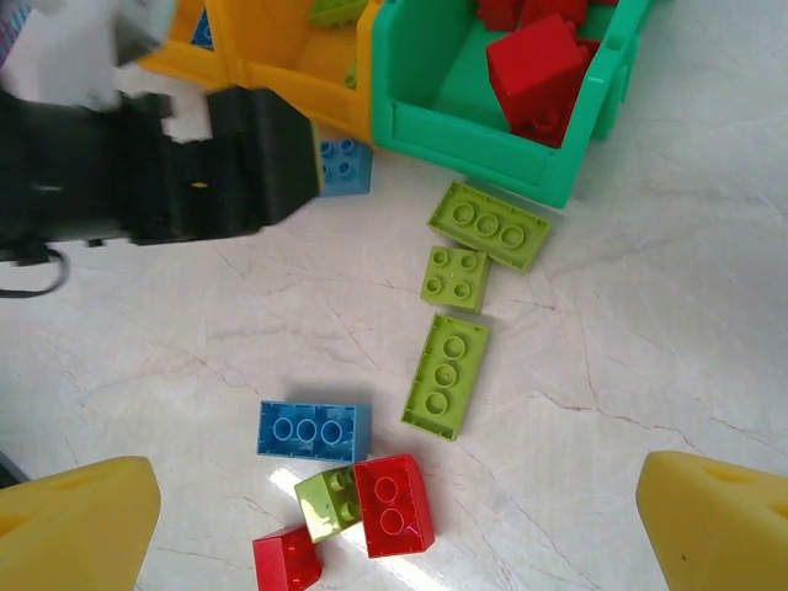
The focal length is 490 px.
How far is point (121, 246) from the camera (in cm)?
39.5
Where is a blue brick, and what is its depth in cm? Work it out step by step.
Pixel: (313, 431)
Edge pixels: (259, 430), (369, 434)
Span in pixels = sqrt((369 - 259)**2 + (434 - 430)**2) = 110 px
Real span ~ 6.7 cm
Depth = focal length * real span / span in pixels = 490 * 6.7 / 110 = 29.8 cm
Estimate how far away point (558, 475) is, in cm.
24.6
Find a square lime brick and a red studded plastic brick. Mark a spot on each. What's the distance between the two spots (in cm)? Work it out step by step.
Square lime brick: at (458, 271), depth ~ 26.8 cm
Red studded plastic brick: at (392, 493), depth ~ 25.3 cm
Difference in the image plane ~ 12.3 cm
Depth difference = 26.8 - 25.3 = 1.5 cm
Total distance = sqrt(difference in the image plane**2 + depth difference**2) = sqrt(12.3**2 + 1.5**2) = 12.4 cm
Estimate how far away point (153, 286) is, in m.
0.373
